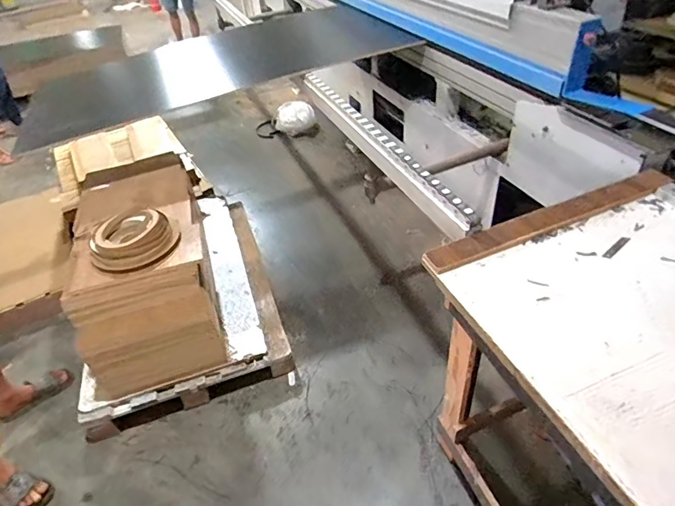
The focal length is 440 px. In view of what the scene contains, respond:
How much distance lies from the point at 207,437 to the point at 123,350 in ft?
1.498

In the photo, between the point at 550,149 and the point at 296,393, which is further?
the point at 296,393

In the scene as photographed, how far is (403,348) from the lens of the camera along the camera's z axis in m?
1.951

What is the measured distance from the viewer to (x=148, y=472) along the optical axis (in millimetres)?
1617

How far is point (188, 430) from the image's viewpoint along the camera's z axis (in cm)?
170.5

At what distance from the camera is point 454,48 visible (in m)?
1.943

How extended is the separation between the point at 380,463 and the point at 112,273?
3.761ft

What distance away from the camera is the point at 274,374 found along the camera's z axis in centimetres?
186.2

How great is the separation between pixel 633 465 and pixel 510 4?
1.529 m

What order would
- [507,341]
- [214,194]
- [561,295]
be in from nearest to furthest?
1. [507,341]
2. [561,295]
3. [214,194]

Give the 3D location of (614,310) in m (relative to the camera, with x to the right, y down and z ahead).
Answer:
(0.582, 0.120, 0.915)

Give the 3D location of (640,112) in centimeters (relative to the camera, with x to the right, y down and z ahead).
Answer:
(98.8, -45.8, 142.5)

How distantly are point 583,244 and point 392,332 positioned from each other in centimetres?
106.5

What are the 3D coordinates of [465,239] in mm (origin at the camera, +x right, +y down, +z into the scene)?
(311, -33, 1059)

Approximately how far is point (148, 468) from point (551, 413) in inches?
58.36

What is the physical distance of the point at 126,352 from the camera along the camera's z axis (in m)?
1.596

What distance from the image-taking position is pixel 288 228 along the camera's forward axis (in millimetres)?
2773

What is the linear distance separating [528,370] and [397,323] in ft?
3.992

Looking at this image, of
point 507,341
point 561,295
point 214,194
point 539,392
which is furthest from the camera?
point 214,194

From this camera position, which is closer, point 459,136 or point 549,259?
point 549,259

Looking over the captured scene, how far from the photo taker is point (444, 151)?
225.1 centimetres

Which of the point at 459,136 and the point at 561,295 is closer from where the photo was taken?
the point at 561,295

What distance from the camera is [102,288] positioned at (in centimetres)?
148.5
